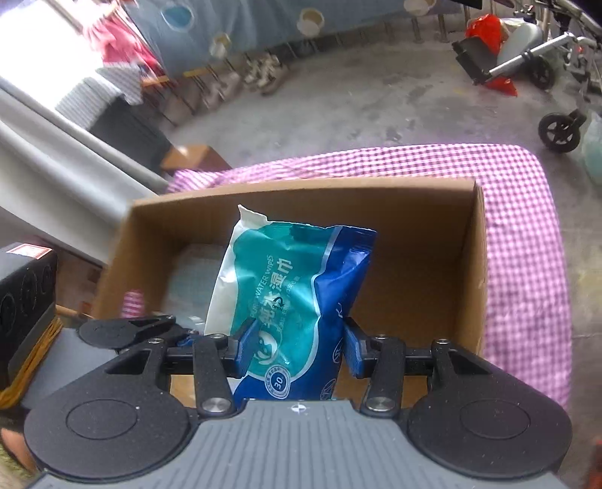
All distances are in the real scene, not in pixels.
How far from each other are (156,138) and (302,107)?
0.780 m

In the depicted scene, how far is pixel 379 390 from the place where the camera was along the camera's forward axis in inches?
2.67

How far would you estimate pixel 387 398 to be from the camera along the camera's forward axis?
0.210 feet

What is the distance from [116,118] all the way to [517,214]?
1463 millimetres

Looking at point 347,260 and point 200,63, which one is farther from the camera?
point 200,63

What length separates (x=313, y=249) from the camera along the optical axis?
123 millimetres

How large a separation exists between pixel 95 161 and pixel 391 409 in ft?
3.875

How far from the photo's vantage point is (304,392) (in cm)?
11.6

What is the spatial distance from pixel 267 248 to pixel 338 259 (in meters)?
0.034

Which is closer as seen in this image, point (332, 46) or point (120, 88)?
point (120, 88)

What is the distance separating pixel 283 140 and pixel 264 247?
1.035 metres

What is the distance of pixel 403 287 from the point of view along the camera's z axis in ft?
0.801

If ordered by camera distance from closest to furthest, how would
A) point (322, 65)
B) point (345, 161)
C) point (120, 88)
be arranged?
point (345, 161), point (120, 88), point (322, 65)

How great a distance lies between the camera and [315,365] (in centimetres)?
11.5

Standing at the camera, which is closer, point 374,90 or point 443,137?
point 443,137

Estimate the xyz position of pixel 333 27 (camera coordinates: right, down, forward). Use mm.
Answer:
(165, -1112, 1030)

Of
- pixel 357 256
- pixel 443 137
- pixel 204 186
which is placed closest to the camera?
pixel 357 256

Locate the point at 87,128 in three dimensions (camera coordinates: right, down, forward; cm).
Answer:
(-91.4, -53.9, 84.7)

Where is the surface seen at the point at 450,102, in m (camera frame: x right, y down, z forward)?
(0.561, -0.568, 0.823)

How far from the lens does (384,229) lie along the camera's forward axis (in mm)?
214

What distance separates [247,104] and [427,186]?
1.399 m

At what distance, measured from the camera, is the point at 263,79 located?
47.67 inches

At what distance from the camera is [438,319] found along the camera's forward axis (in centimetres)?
22.0
